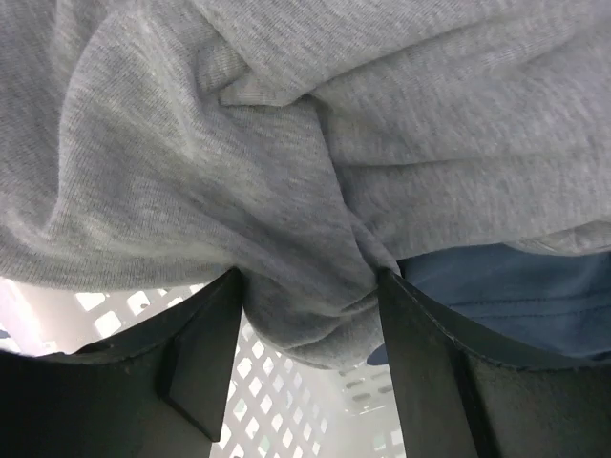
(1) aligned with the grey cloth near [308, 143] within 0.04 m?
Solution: no
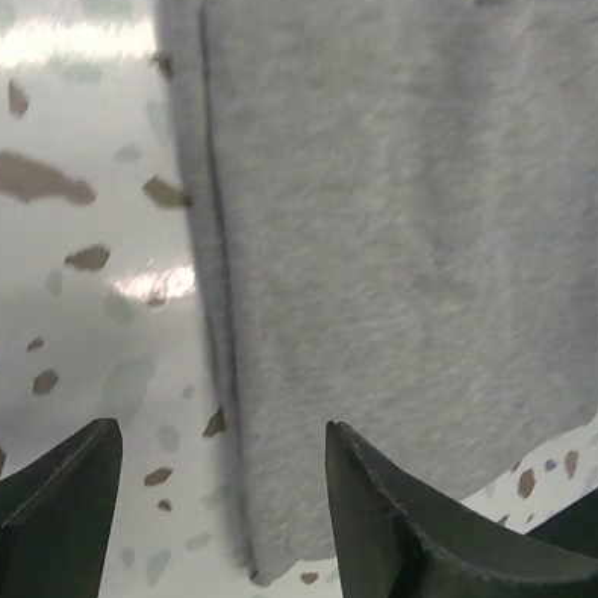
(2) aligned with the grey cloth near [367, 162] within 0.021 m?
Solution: no
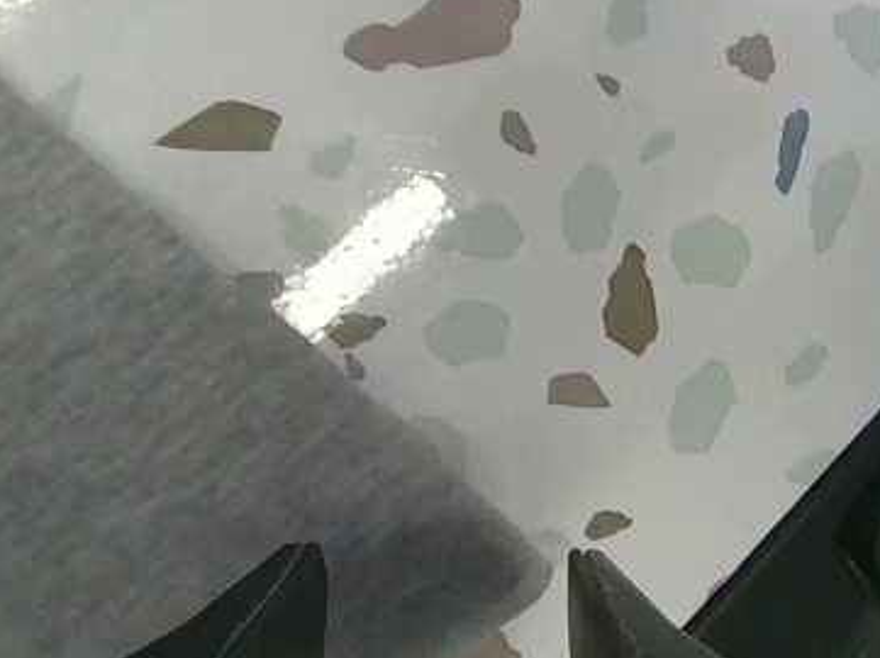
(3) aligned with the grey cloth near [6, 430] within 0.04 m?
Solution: no
